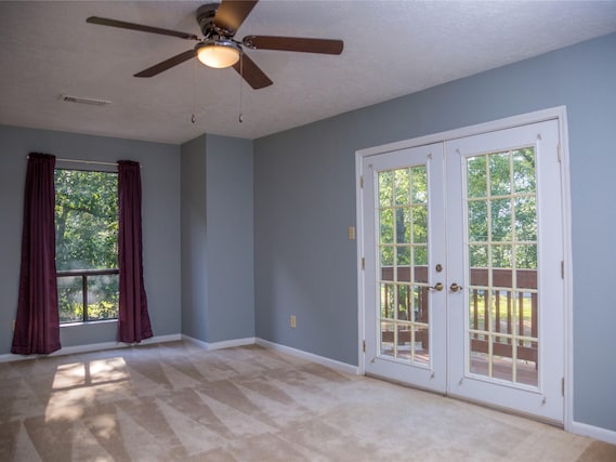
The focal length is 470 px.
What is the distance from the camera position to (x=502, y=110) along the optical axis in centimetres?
341

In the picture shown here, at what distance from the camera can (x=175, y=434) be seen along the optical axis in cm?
310

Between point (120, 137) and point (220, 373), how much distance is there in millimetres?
3160

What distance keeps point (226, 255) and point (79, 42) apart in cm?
313

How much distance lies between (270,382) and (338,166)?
217cm

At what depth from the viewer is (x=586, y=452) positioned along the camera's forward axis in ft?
9.00

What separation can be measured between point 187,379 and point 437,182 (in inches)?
112

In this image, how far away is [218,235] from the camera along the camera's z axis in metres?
5.65

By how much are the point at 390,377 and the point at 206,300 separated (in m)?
2.41

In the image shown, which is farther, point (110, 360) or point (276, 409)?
point (110, 360)

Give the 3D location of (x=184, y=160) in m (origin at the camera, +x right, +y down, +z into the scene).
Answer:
(-1.60, -0.91, 6.13)

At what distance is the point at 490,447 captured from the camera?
284cm

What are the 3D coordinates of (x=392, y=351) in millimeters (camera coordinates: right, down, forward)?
(753, 1072, 4207)

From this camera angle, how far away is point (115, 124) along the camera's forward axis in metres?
5.15

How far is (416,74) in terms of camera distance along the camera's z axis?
358cm

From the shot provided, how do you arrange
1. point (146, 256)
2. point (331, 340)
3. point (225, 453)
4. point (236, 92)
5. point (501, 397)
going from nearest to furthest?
point (225, 453)
point (501, 397)
point (236, 92)
point (331, 340)
point (146, 256)

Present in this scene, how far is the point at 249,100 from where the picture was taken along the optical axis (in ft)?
14.0

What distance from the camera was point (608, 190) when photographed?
2893mm

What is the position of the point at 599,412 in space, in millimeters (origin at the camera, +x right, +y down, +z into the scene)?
(1815, 1133, 2927)

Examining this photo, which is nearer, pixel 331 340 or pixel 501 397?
pixel 501 397

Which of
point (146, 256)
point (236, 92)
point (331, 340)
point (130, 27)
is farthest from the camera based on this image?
point (146, 256)

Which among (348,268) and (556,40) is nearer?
(556,40)

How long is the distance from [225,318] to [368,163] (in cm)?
259
